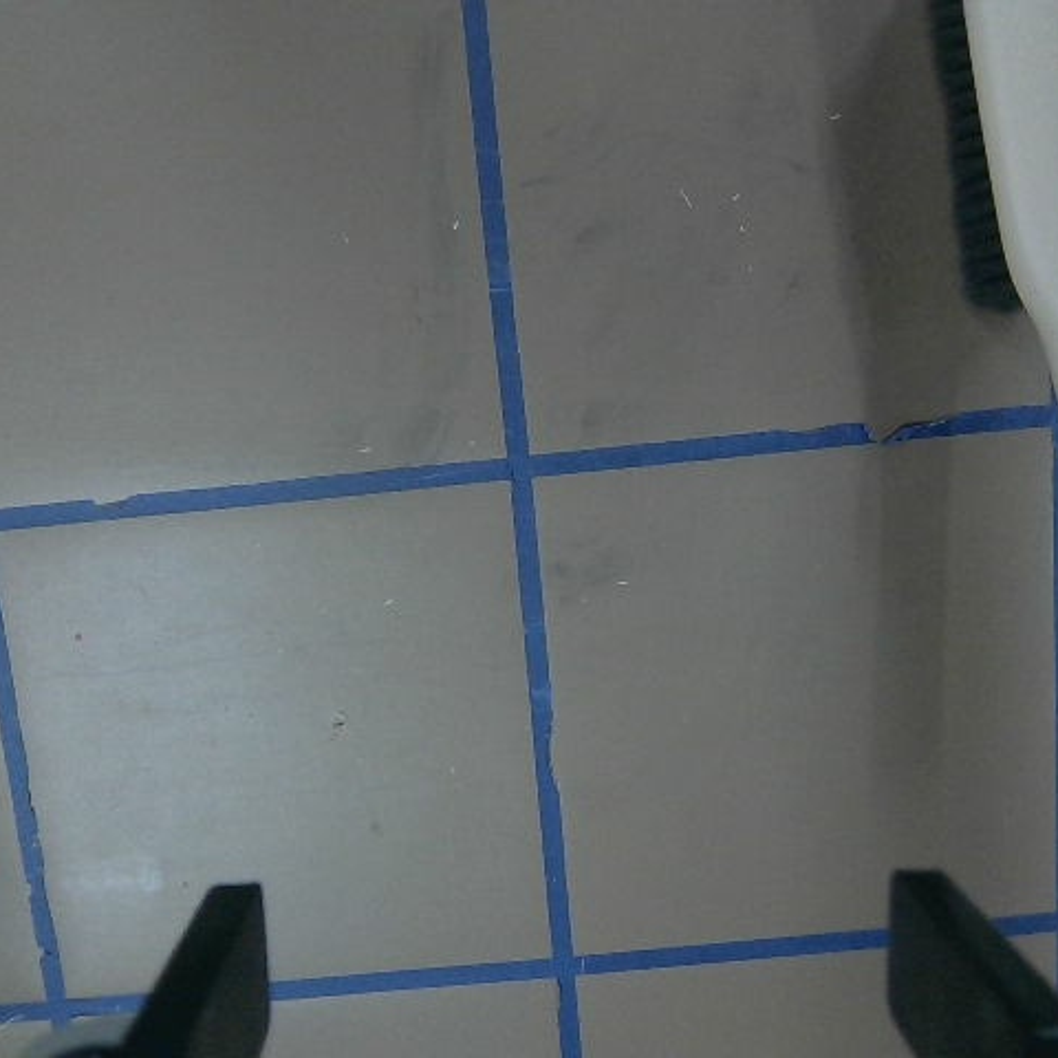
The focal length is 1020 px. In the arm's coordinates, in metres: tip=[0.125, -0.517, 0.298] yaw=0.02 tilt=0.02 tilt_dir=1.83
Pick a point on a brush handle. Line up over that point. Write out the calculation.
Brush handle: pixel (1026, 42)
Going straight down, the gripper lands at: (530, 605)
Gap right in the image ≈ 0.185 m
Gap up in the image ≈ 0.213 m
Image right, in the arm's axes = (cos(yaw), sin(yaw)) = (cos(0.02), sin(0.02)) = (1.000, 0.020)
Image up, in the arm's axes = (-sin(yaw), cos(yaw)) = (-0.020, 1.000)
Move = gap right × image right + gap up × image up = 0.185 × (1.000, 0.020) + 0.213 × (-0.020, 1.000) = (0.181, 0.217) m
New position = tip + move = (0.125, -0.517) + (0.181, 0.217) = (0.306, -0.300) m
Length of the move = √(0.181² + 0.217²) = 0.283 m
Lined up already (within 0.02 m)? 0.283 ≥ 0.02, so no
